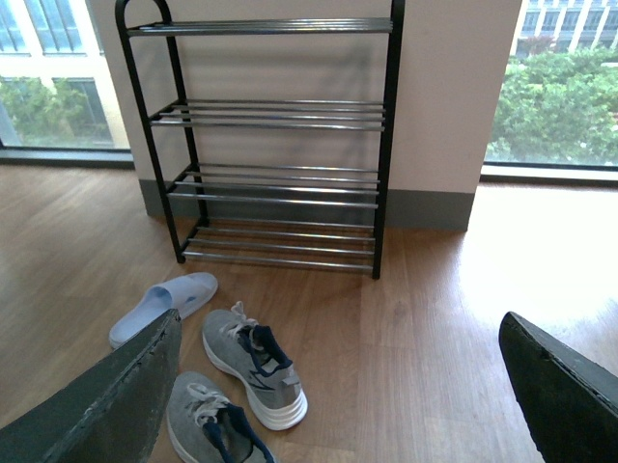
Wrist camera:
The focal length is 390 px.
Question: Determine whether the point at (370, 381) is positioned at a distance of less than 30 centimeters from the camera. (yes/no)
Answer: no

Question: how far away is the point at (176, 282) from the camera in this shot
[cm] Number only.
Answer: 82.2

Question: Is the point at (43, 233) more distant from the camera than 60 centimeters? (yes/no)
Answer: yes

Question: What distance separates the point at (547, 37) from the camera in cm? Number only.
Answer: 121.9

Question: Tell me by how much the point at (446, 18) is farther from the camera than the point at (224, 414). [cm] Number only.
Answer: 22.9

Question: distance from the point at (547, 37) to the point at (446, 18) in cm? Number only.
Answer: 67.1

Question: Based on this photo, what's the distance between the point at (22, 206) and the point at (43, 233) in cm? Number only.
Answer: 23.1

Question: What's the depth of the point at (22, 206) in this frame in cm? Number only.
Answer: 122.9

